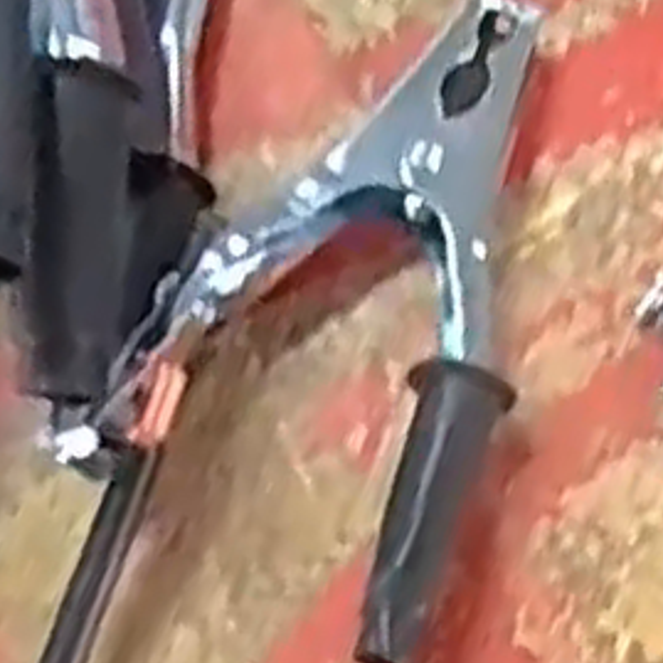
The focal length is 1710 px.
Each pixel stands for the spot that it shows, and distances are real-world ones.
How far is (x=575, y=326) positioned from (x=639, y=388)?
2.0 centimetres

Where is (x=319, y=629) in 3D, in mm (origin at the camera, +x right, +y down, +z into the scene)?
(-3, 62, 355)

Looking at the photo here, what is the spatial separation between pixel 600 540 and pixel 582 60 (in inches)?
4.40

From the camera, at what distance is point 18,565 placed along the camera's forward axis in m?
0.365

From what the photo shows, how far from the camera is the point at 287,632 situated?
0.355 meters

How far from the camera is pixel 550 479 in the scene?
359mm

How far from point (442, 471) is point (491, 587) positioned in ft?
0.106

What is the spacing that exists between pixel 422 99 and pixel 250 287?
55 mm

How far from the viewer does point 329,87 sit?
1.288 feet

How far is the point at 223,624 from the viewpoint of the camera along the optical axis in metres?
0.356

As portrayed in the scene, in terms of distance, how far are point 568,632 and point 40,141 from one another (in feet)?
0.472

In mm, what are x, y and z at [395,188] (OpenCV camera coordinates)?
(14, -30, 362)

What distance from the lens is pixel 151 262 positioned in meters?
0.363

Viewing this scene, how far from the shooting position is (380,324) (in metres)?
0.375

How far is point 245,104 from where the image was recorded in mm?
395

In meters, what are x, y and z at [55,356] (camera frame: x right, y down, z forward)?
(-0.048, 0.004, 0.306)

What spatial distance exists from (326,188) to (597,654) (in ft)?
0.363

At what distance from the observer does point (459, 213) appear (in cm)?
36.0
